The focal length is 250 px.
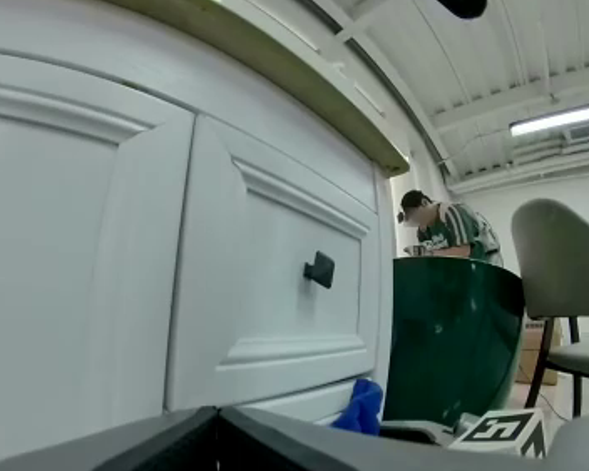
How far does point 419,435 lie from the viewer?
0.24m

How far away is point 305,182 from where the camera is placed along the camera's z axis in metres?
0.27

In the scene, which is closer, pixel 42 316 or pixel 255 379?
pixel 42 316

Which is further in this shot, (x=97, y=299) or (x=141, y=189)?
(x=141, y=189)

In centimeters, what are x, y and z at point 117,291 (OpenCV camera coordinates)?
(-9.8, 2.9, 11.6)

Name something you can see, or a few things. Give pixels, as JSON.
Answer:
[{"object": "chair", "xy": [579, 284]}]

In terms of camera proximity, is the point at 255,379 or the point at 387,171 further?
the point at 387,171

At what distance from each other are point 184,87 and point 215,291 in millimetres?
165

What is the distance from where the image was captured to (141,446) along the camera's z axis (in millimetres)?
50

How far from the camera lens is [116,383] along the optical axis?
0.10 m

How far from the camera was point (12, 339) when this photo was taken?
6.8 cm

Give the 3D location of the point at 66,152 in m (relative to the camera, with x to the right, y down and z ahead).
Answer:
(-0.129, -0.058, 0.112)

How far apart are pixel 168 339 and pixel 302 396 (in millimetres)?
147

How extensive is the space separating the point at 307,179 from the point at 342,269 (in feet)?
0.36

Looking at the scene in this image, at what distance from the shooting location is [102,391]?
95mm

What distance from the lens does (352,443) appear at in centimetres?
6.9

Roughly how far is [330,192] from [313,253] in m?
0.08

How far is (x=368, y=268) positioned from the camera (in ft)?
1.14
